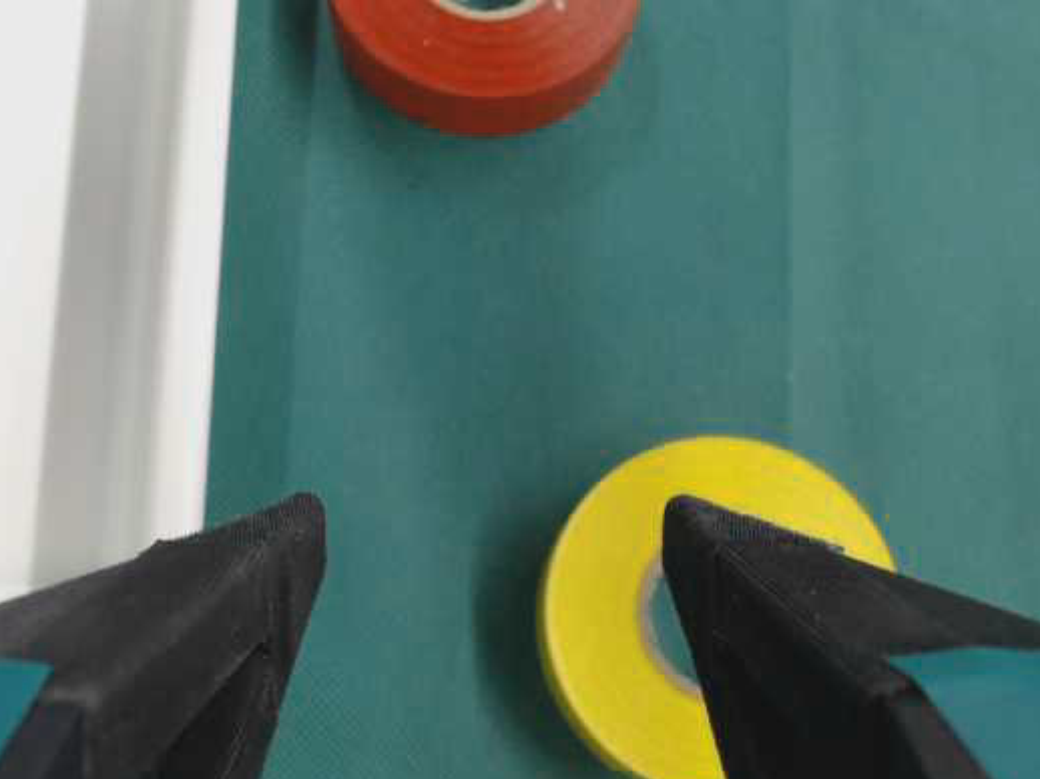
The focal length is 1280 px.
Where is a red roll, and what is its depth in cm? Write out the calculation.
Pixel: (464, 71)
Edge pixels: (348, 67), (613, 67)
Apparent span = 613 - 348 = 265 px
Real span ≈ 6.1 cm
Depth = focal length * real span / apparent span = 1280 * 6.1 / 265 = 29.5 cm
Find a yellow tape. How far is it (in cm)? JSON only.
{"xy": [643, 717], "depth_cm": 25.4}
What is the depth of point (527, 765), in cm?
26.8
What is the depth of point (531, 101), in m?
0.287
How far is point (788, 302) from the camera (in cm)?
29.4
